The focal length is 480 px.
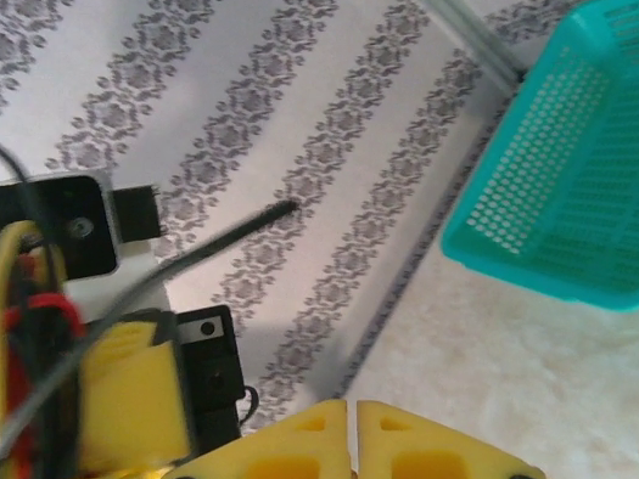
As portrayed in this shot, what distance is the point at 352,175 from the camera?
0.757 metres

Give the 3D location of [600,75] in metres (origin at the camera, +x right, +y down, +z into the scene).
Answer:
(0.350, -0.204, 0.574)

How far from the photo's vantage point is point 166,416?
5.34 inches

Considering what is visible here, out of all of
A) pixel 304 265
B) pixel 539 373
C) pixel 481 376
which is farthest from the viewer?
pixel 304 265

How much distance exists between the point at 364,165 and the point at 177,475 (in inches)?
28.28

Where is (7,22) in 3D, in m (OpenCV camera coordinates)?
(-0.356, -0.249, 0.566)

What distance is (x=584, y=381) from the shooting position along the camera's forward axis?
1.425ft

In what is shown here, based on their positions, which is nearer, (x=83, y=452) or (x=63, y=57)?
(x=83, y=452)

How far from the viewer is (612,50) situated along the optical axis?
0.558 m

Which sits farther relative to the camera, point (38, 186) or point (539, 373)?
point (539, 373)

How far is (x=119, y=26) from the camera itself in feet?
1.990

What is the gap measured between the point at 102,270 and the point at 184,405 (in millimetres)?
82

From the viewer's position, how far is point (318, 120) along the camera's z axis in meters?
0.721

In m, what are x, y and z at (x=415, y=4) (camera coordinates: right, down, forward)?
(0.151, -0.369, 0.742)

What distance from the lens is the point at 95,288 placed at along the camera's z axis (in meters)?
0.198

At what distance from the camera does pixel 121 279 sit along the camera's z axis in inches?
7.94

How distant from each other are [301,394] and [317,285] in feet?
0.611

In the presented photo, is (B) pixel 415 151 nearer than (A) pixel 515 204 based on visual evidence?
No

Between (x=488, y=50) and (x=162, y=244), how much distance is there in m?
0.601

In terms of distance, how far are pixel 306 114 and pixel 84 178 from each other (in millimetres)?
552

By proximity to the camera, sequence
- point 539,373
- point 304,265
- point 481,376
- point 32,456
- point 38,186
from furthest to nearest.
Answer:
point 304,265 → point 481,376 → point 539,373 → point 38,186 → point 32,456

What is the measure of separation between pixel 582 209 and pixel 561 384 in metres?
0.201

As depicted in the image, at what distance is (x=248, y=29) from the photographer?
0.662 metres
